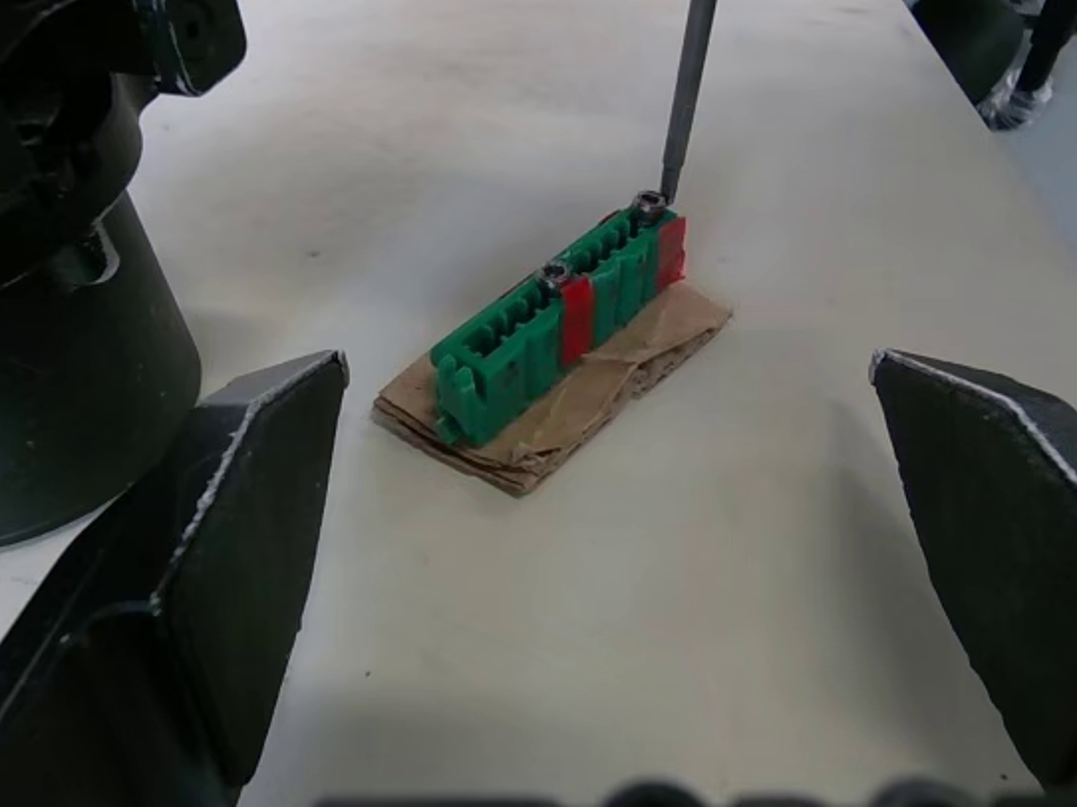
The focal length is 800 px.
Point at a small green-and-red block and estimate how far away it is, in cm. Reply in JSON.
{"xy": [517, 348], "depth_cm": 10.4}
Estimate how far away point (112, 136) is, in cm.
8.4
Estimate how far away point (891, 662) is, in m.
0.088
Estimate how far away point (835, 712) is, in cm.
8.4
